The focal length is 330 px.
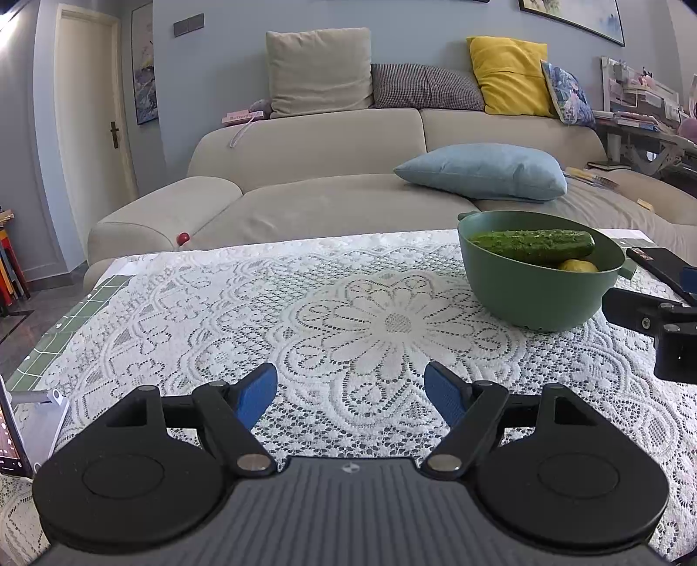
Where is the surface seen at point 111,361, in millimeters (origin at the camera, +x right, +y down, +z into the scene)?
(-276, 82, 295)

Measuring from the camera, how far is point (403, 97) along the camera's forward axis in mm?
1175

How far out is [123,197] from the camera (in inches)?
90.64

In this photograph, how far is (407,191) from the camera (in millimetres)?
808

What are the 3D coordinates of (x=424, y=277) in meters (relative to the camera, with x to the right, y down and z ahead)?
(0.096, -0.017, 0.415)

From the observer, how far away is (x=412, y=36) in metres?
1.128

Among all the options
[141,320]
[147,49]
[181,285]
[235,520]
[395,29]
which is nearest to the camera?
[235,520]

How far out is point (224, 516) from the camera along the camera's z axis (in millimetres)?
43

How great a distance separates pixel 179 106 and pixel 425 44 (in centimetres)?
121.1

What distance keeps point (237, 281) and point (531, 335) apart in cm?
38.7

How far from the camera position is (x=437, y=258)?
462mm

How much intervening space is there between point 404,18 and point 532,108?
72.1cm

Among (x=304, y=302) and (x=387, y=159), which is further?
(x=387, y=159)

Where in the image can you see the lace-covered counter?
[183,304]

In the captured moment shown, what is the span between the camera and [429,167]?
77.8cm

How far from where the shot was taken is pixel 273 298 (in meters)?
0.399

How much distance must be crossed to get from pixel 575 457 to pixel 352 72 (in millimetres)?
1457

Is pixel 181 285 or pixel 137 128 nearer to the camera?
pixel 181 285
